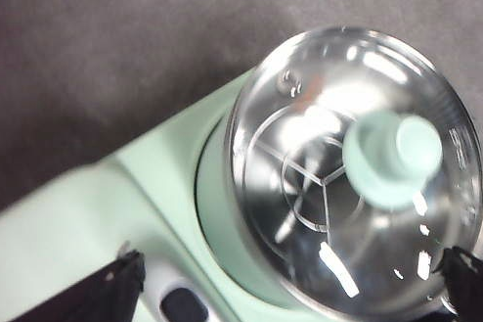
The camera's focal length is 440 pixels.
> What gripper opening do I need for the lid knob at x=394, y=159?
Looks like 0.046 m.
